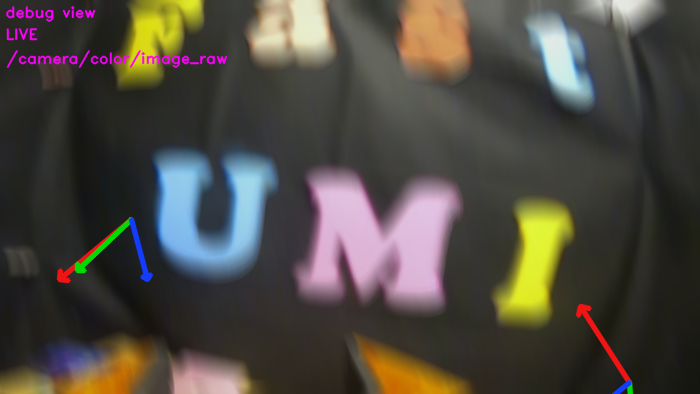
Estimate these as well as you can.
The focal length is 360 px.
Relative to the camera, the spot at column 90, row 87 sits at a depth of 95 cm.
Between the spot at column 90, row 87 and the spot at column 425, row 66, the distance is 108 cm.
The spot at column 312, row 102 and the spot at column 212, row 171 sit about 32 cm from each other.
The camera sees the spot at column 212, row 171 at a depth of 88 cm.
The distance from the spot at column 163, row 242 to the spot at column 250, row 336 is 38 cm.
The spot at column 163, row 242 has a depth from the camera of 88 cm.
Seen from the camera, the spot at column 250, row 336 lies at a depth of 83 cm.
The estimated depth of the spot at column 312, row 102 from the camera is 87 cm.
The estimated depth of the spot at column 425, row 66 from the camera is 86 cm.
